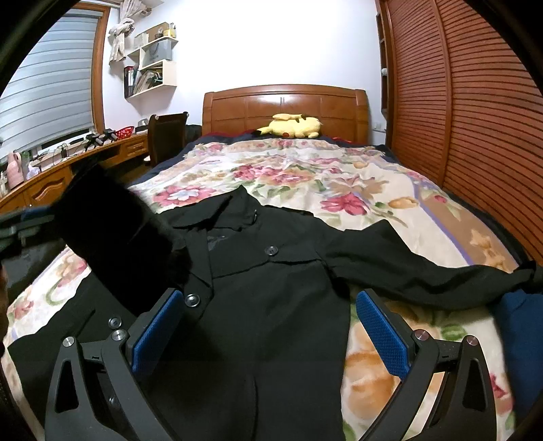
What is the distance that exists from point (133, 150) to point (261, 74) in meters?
1.277

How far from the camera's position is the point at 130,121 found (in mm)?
1582

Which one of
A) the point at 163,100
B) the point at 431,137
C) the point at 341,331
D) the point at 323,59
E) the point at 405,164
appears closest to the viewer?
the point at 341,331

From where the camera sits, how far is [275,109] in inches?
64.32

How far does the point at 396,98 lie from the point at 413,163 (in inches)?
21.47

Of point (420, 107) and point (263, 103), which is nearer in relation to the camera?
point (420, 107)

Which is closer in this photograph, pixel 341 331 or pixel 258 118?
pixel 341 331

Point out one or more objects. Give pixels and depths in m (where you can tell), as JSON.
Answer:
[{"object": "counter", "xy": [68, 170]}, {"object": "chair", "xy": [166, 136], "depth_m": 1.126}]

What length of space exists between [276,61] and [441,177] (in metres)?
1.634

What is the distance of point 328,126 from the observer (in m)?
1.603

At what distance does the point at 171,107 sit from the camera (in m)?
1.719

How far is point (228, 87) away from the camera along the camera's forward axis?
1.588 metres

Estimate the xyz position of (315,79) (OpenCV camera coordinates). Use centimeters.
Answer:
(42.4, -134.5, 146.6)

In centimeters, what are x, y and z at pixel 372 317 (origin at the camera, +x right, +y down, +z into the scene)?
(5.5, 4.5, 9.3)

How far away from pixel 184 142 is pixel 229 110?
2.108 ft

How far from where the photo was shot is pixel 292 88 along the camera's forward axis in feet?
5.018

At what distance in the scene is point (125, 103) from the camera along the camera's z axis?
144.0cm

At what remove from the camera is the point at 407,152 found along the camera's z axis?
1030 millimetres
